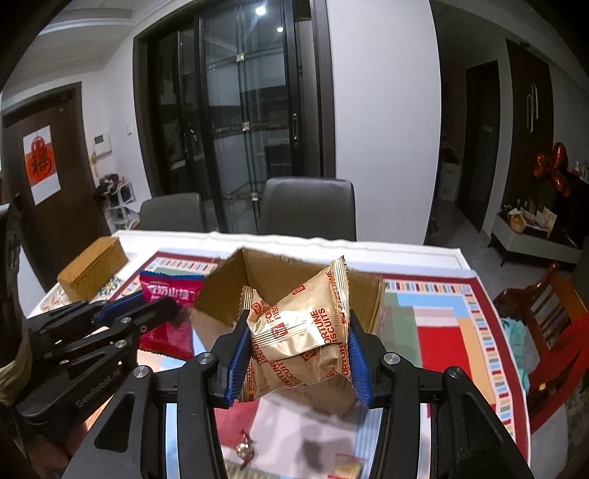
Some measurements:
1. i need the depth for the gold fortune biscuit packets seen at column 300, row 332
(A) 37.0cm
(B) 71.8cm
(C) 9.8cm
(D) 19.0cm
C
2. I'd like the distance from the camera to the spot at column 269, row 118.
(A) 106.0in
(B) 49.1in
B
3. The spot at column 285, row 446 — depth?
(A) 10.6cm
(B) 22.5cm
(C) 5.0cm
B
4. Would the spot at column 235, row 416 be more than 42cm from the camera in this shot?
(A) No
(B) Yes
A
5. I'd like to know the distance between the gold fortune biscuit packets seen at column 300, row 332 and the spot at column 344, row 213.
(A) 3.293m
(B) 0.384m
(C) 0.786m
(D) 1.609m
C
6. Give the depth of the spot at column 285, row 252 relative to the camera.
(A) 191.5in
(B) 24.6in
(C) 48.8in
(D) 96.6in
B
